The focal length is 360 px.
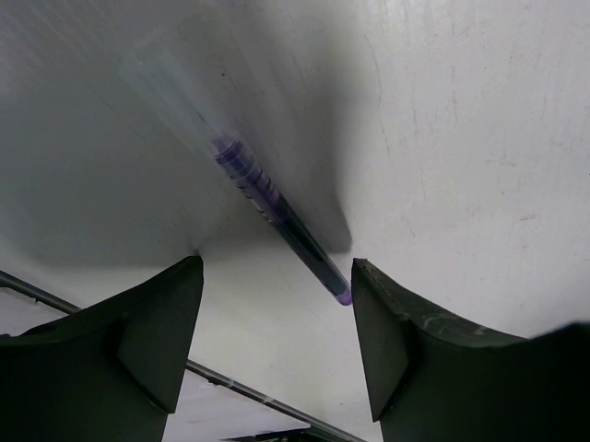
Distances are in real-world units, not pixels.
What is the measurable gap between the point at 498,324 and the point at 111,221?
25.0cm

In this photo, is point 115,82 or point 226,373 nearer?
point 115,82

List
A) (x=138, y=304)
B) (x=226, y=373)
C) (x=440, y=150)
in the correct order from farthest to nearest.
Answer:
(x=226, y=373) > (x=440, y=150) > (x=138, y=304)

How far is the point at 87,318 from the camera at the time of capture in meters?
0.083

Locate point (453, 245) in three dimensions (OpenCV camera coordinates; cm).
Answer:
(7.4, 0.9, 16.3)

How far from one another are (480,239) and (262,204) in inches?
4.13

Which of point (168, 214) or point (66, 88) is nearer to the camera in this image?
point (66, 88)

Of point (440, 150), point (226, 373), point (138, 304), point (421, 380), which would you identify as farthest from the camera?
point (226, 373)

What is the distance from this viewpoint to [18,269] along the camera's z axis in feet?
0.467

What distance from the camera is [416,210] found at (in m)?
0.140

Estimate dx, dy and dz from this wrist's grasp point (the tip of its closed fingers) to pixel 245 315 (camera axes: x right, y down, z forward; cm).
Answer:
(-1.7, 3.2, 4.4)

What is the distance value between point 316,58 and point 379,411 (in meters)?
0.097

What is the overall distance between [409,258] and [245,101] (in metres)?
0.109

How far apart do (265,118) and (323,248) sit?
68mm

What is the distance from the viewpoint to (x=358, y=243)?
0.502ft

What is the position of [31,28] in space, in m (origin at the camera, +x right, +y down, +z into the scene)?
(-0.055, -0.043, 0.078)

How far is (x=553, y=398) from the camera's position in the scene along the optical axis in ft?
0.131

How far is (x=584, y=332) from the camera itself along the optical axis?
0.036 meters

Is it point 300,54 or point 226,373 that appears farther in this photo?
point 226,373

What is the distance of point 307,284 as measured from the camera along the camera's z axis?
0.572ft

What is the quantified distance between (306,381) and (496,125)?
0.829 feet

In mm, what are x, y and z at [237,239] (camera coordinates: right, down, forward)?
(-20, 6, 142)

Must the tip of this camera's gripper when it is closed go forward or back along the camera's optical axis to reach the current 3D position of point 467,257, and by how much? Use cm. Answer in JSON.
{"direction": "forward", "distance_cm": 2.3}

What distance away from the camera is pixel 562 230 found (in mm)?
163

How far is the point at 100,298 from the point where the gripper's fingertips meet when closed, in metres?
0.085

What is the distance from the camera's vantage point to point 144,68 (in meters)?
0.087

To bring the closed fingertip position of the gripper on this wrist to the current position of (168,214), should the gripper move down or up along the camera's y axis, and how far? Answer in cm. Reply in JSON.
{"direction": "up", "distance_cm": 2.0}
